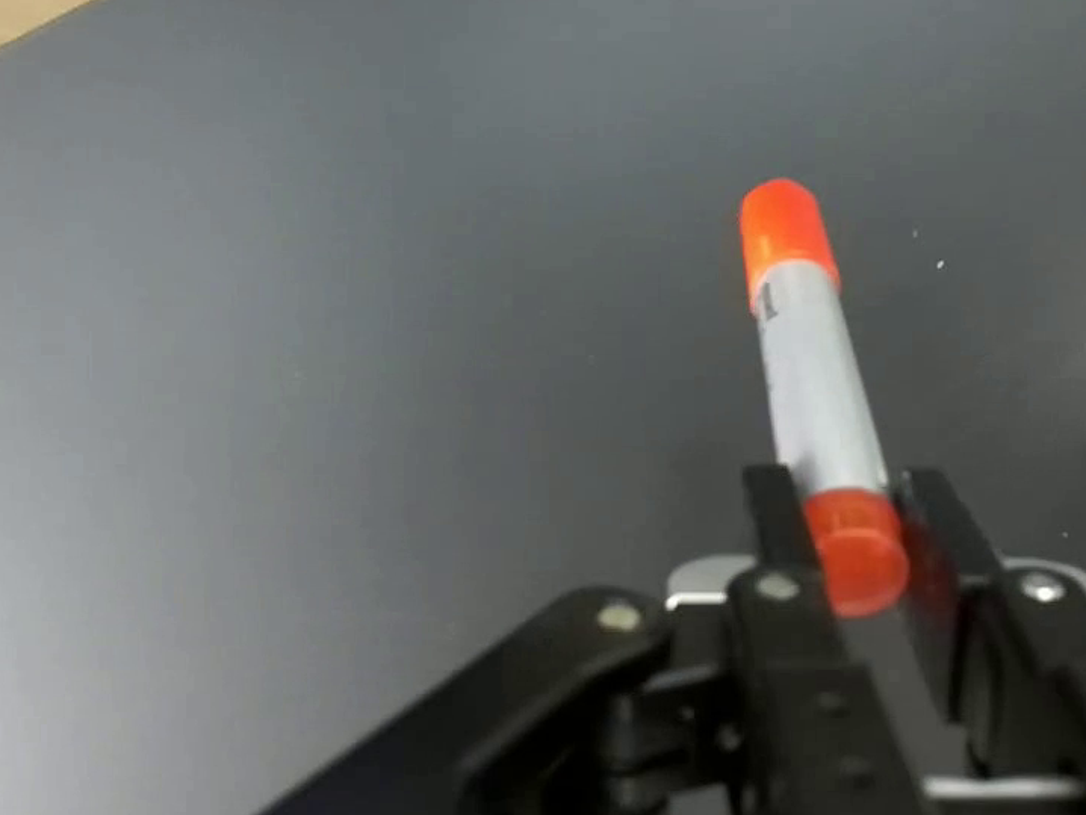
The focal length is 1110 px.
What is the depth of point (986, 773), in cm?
13.1
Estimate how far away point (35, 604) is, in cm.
30.6
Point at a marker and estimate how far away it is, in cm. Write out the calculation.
Location: (817, 398)
Opposite edges: (770, 410), (863, 387)
Size in pixels = sqrt((863 - 770)^2 + (410 - 387)^2) = 96 px
Real size: about 1.7 cm
Distance = focal length * real size / size in pixels = 1110 * 1.7 / 96 = 19.7 cm
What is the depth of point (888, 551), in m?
0.159
